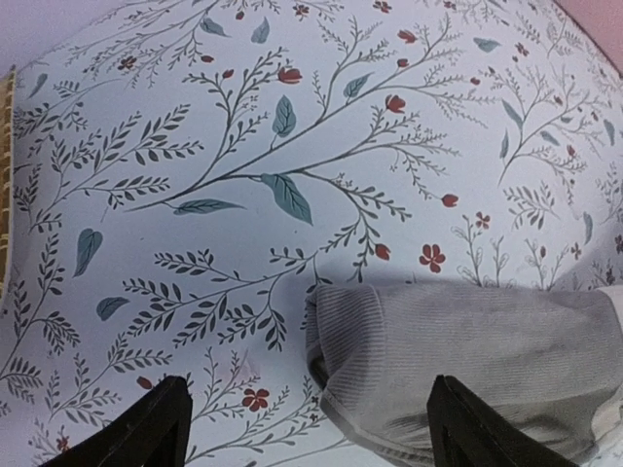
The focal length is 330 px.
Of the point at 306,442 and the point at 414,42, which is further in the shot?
the point at 414,42

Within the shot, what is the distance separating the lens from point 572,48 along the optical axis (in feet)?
0.836

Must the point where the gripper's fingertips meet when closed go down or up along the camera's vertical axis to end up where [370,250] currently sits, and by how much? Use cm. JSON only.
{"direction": "up", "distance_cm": 4.0}

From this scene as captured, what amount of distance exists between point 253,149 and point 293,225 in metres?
0.053

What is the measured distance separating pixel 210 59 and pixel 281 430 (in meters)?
0.242

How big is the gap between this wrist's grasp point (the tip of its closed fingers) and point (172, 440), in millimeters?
45

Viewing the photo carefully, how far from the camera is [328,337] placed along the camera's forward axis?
15.2 cm

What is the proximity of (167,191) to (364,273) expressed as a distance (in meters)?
0.124

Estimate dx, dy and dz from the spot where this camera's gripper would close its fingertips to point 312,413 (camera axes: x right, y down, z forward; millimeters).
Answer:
(2, 48, 67)

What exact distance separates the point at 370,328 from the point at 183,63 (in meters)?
0.212

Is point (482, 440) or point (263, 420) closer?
point (482, 440)

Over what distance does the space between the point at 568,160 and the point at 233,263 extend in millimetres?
270

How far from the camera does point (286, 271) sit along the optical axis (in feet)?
0.585

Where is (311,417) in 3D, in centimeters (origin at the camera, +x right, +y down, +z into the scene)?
(0.1, 10.2, 16.0)

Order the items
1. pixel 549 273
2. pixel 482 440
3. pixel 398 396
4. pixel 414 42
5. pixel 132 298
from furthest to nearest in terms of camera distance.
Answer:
pixel 414 42 > pixel 549 273 > pixel 132 298 > pixel 398 396 > pixel 482 440

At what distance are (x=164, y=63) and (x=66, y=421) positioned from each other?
254 mm

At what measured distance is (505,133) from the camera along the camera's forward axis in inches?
8.35

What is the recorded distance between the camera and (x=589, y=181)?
21.1 centimetres

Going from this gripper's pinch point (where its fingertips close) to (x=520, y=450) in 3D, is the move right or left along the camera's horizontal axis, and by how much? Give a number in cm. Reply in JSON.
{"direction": "right", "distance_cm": 4.5}

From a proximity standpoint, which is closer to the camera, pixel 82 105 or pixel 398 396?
pixel 398 396

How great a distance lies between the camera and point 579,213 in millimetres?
202

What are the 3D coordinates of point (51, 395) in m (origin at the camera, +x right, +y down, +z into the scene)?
(-0.164, 0.106, 0.148)

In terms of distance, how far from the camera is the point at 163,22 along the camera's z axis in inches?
8.57

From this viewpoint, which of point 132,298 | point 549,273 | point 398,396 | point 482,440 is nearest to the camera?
point 482,440

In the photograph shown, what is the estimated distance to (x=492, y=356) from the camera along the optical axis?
15.6 cm

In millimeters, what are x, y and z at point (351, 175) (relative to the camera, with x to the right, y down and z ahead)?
(25, -32, 194)

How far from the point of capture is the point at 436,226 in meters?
0.191
